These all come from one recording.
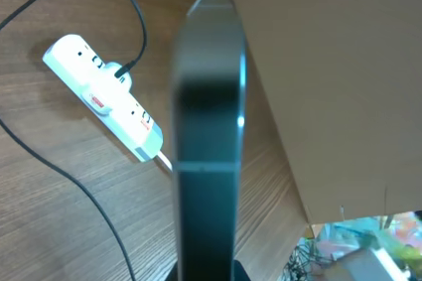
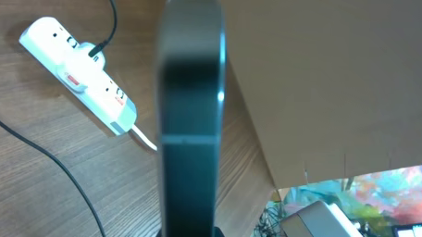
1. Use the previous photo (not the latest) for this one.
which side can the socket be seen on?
Left.
